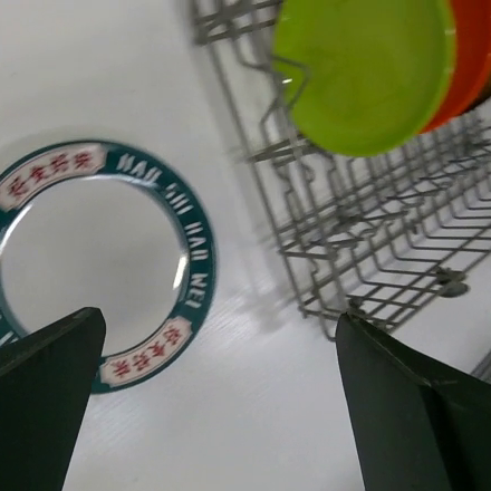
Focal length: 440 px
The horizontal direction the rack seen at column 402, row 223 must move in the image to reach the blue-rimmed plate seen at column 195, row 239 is left.
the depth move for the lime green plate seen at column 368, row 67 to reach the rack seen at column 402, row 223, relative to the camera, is farther
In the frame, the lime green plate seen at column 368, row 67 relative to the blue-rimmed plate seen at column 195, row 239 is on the right.
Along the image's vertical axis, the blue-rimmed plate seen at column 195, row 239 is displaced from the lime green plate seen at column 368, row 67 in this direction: down.
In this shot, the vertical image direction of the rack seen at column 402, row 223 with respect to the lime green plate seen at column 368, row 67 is down.
